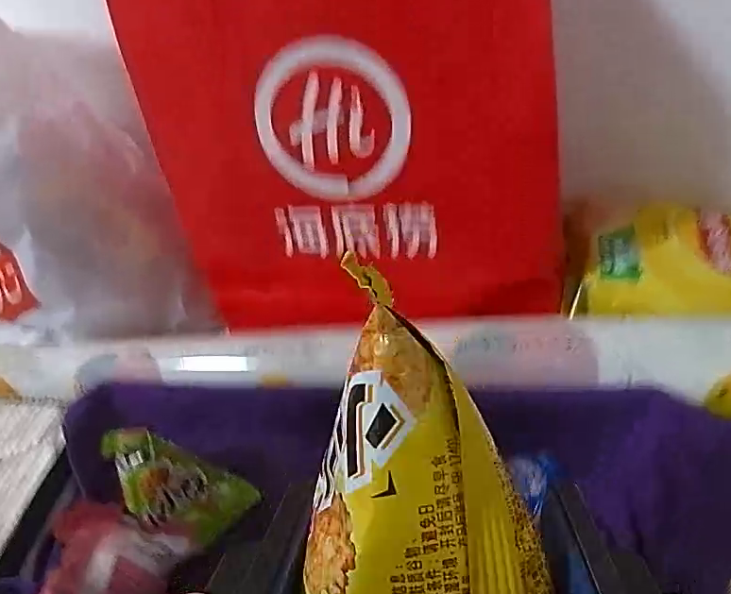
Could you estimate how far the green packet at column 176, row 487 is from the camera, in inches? Maybe 10.4 inches.
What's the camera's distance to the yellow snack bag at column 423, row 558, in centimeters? 8.3 centimeters.
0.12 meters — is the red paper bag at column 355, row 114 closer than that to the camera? no
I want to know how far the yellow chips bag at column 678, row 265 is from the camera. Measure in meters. That's 0.310 meters.
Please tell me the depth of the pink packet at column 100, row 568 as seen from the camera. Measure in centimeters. I'd estimate 20.5 centimeters.
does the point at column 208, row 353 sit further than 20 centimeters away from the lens yes
